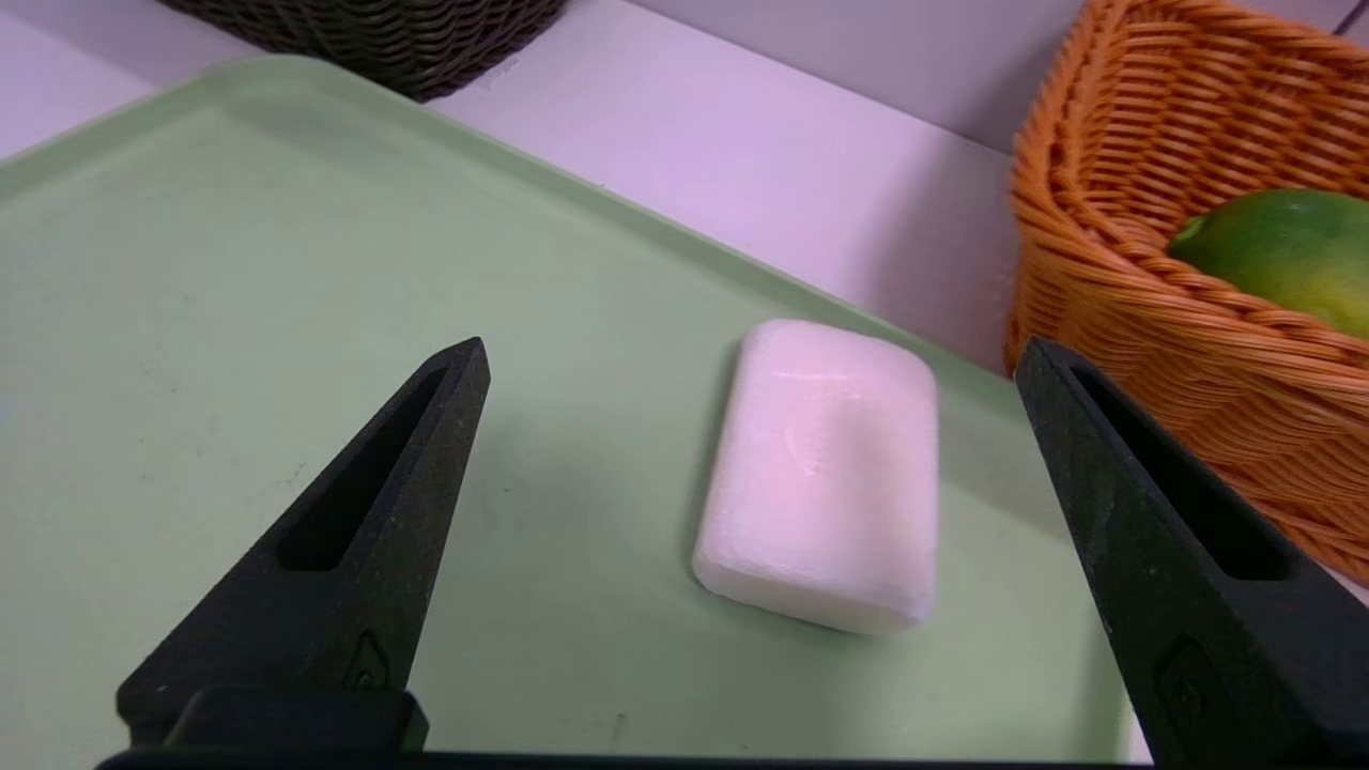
Tap the green fruit near (1280,242) on its right side, camera view. Does the green fruit near (1280,242) end up farther or closer, relative to the white soap block near (815,549)? Format: JSON -> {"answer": "closer"}
Suppose the dark basket near (415,44) and a cup placed at the exact middle of the image trade positions. Which way does the dark basket near (415,44) travel, right or left? Format: JSON -> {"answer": "right"}
Would shoving the green fruit near (1280,242) leftward bring it closer to the middle of the picture? Format: JSON -> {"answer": "yes"}
